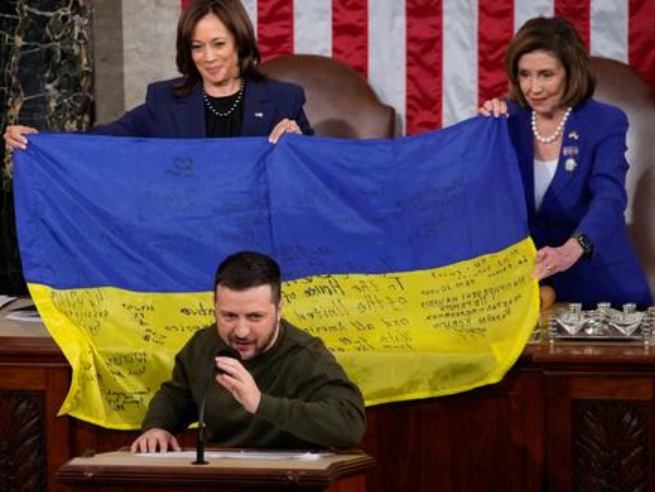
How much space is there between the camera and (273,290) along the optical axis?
33.8 ft

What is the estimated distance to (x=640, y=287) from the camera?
14.2m

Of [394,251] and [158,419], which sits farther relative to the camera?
[394,251]

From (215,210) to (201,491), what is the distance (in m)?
4.20

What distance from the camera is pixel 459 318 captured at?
13.0 meters

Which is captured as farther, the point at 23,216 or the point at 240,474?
the point at 23,216

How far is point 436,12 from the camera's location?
18464 mm

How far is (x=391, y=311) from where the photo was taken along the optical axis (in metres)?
13.1

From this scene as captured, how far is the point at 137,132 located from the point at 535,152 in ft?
5.21

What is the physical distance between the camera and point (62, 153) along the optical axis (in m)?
13.5

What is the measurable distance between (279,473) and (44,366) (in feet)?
12.2

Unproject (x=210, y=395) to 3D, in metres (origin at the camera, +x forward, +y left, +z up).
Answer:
(10.61, 0.34, -0.43)

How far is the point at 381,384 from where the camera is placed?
41.1 feet

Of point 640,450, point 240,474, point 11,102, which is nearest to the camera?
point 240,474

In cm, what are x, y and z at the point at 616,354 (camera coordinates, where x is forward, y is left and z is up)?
(1220, -97, -36)

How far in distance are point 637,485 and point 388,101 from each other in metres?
6.58

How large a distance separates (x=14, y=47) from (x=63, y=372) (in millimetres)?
5088

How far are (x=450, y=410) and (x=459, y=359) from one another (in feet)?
0.62

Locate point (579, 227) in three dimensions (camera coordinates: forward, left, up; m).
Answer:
(13.75, -0.95, 0.07)

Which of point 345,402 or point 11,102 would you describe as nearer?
point 345,402

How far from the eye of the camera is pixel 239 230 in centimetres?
1345

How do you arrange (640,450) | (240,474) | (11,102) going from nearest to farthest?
(240,474)
(640,450)
(11,102)

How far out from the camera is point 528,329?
41.4ft
